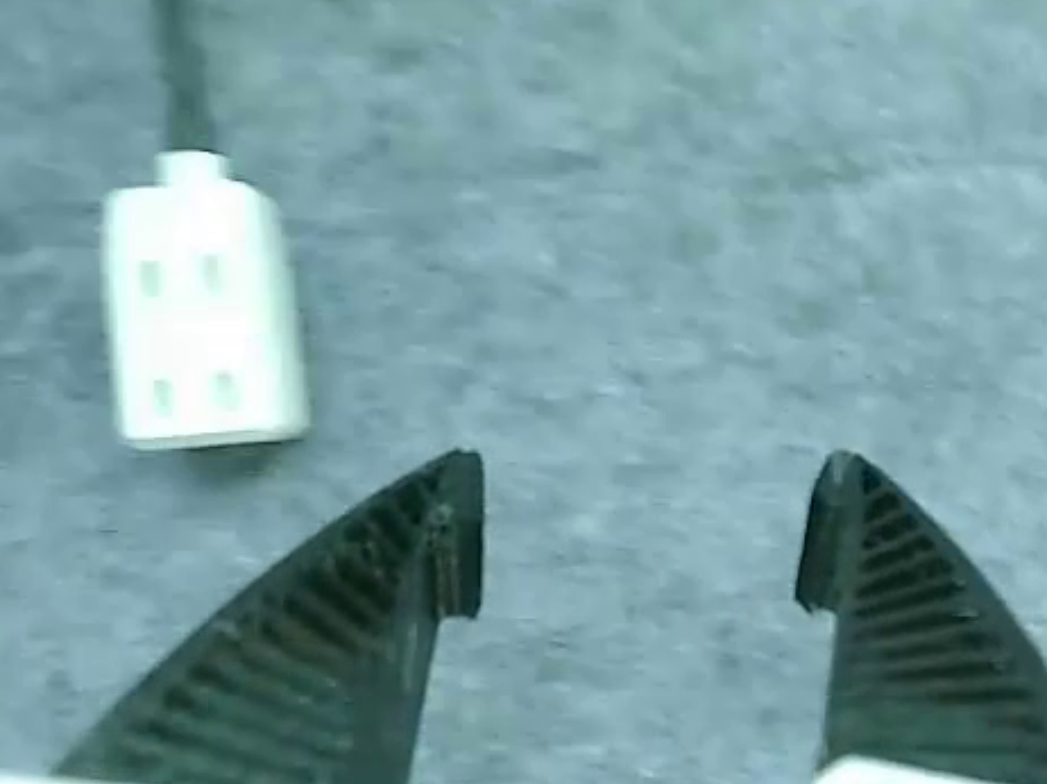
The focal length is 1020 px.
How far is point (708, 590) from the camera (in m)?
0.206
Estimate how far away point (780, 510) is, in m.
0.205
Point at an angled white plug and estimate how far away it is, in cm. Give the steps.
Pixel: (205, 336)
Edge pixels: (185, 153), (216, 444)
Size in pixels = sqrt((216 - 185)**2 + (444 - 153)**2) = 293 px
Real size ~ 5.9 cm
Depth = focal length * real size / size in pixels = 1020 * 5.9 / 293 = 20.5 cm
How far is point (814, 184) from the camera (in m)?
0.205
